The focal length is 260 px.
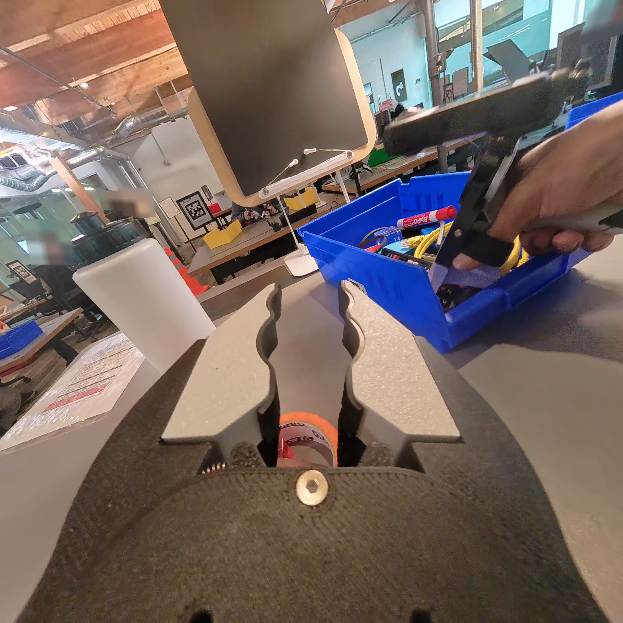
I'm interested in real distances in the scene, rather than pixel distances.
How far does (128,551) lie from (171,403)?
32 mm

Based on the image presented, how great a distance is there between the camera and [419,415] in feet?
0.22

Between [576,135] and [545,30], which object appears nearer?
[576,135]

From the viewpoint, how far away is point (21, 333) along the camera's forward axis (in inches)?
70.28

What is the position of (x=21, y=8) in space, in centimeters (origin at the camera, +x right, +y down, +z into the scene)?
(-308.1, -321.2, 277.4)

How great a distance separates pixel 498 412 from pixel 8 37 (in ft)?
17.36

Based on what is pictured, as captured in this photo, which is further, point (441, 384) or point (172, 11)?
point (172, 11)

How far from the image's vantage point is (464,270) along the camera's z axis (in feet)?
0.77

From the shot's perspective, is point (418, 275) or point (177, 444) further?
point (418, 275)

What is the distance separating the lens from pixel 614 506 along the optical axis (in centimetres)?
13.5

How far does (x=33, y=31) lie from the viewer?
286.1 cm

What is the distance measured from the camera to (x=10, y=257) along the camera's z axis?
4.65 m

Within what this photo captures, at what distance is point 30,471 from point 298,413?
0.38 metres

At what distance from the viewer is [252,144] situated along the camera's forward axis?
525mm

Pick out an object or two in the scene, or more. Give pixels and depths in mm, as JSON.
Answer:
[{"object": "white bottle", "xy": [141, 303], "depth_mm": 225}, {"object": "red-capped marker", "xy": [426, 217], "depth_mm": 412}, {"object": "orange tape roll", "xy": [308, 438], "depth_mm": 226}, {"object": "bench", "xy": [539, 421], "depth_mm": 177}]

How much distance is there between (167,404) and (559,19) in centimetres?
734.4

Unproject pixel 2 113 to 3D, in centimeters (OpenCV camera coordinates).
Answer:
(-390.7, -250.7, 330.8)

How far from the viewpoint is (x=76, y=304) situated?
3179 mm
